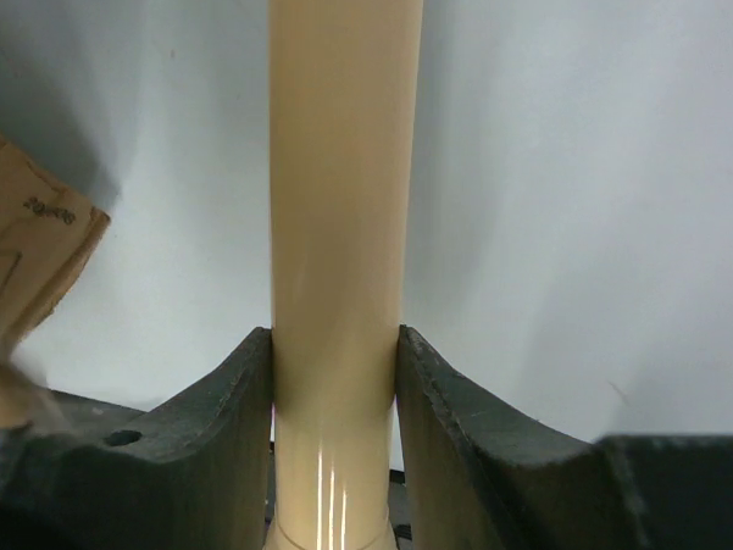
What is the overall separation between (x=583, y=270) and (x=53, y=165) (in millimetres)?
226

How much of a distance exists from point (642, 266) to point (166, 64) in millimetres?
195

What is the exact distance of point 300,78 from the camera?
0.343 ft

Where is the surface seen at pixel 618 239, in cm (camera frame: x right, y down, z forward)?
(9.3, -1.3, 19.9)

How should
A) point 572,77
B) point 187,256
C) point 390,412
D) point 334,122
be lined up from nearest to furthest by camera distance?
point 334,122, point 390,412, point 572,77, point 187,256

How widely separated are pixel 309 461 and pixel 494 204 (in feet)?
0.390

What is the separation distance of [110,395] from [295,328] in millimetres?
220

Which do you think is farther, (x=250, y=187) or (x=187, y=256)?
(x=187, y=256)

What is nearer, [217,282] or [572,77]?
[572,77]

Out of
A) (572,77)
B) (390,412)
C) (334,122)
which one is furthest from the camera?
(572,77)

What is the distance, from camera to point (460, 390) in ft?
0.315

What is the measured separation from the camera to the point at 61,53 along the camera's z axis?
197 millimetres

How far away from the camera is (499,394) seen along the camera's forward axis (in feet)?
0.799

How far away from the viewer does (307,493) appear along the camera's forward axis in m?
0.134

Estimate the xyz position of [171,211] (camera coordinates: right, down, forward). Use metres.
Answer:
(-0.085, -0.028, 0.224)

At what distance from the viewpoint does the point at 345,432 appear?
128 millimetres

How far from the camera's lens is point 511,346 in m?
0.230

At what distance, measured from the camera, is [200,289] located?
242mm

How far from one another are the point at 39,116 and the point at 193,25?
0.271ft

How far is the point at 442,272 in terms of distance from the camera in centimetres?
21.8

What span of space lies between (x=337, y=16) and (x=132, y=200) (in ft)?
0.525

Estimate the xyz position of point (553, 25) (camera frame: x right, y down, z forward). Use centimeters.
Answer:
(5.9, -7.9, 16.8)

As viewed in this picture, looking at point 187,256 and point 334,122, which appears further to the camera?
point 187,256
